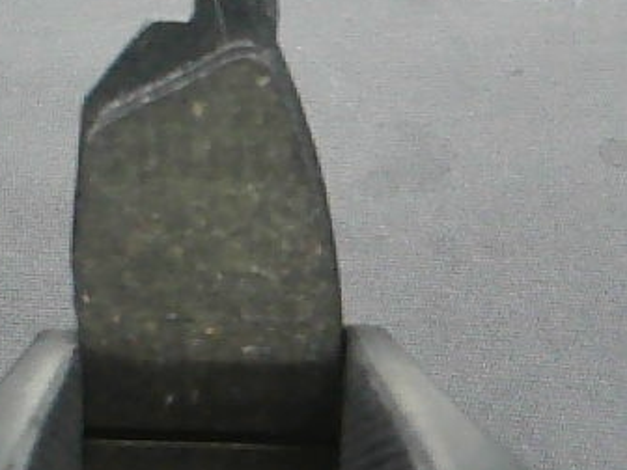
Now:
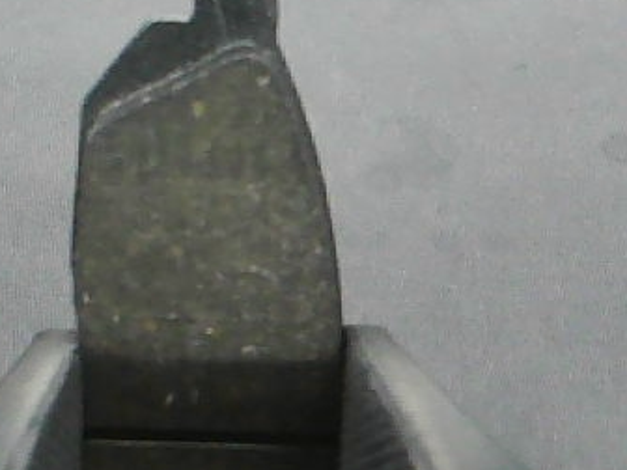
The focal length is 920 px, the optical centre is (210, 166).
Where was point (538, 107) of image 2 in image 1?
[535, 112]
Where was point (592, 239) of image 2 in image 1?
[589, 243]
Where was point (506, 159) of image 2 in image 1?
[503, 163]
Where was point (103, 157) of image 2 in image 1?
moved
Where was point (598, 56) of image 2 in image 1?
[594, 62]
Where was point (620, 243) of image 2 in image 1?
[617, 247]
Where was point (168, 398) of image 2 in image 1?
moved
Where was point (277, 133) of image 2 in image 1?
moved
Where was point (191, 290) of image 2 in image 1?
moved
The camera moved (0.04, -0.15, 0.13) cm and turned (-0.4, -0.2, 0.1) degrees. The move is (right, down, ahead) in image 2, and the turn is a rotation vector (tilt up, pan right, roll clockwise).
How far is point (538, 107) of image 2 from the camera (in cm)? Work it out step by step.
In image 1: (535, 112)
Lens distortion: small
Without the rotation = (535, 112) rotated by (0.4, 0.2, -0.1) degrees = (539, 105)
Shift in y = 105 − 107 = -2 px, too small to triangulate
Depth by eye ≈ 50.6 cm
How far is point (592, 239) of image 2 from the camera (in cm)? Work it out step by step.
In image 1: (589, 243)
Lens distortion: small
Without the rotation = (589, 243) rotated by (0.4, 0.2, -0.1) degrees = (593, 236)
Shift in y = 236 − 239 = -3 px, too small to triangulate
Depth by eye ≈ 42.8 cm
